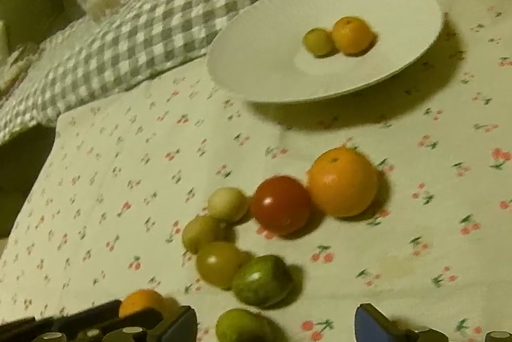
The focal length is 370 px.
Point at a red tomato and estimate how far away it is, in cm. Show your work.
Pixel: (282, 205)
Edges: (260, 183), (304, 227)
Span in the image = √((304 − 260)² + (227 − 183)²) = 62 px
True span ≈ 3.7 cm
Distance from the camera = focal length × true span ÷ span in the image = 370 × 3.7 ÷ 62 = 22.1 cm
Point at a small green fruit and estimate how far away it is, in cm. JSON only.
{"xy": [319, 42], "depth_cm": 29.7}
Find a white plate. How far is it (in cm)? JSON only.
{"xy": [256, 73], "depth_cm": 30.0}
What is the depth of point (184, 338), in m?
0.116
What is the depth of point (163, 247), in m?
0.265
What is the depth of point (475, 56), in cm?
24.8
